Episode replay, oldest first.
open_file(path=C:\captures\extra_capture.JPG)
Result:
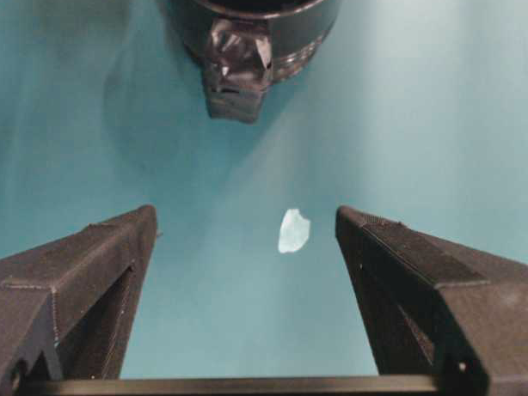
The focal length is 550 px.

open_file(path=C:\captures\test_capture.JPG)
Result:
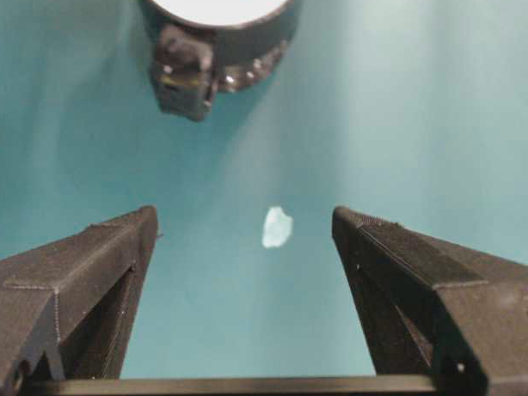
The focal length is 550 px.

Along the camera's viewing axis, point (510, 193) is 257mm out.
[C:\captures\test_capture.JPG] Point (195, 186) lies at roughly 250mm from the camera.
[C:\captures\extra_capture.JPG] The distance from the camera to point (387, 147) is 238mm.
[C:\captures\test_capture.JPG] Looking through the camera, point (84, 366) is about 123mm away.
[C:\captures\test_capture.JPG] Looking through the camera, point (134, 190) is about 248mm away.
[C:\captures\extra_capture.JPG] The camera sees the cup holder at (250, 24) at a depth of 169mm.
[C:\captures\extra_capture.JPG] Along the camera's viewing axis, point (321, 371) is 219mm out.
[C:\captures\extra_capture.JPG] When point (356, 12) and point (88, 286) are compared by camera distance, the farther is point (356, 12).
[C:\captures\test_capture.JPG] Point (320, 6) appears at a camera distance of 272mm.
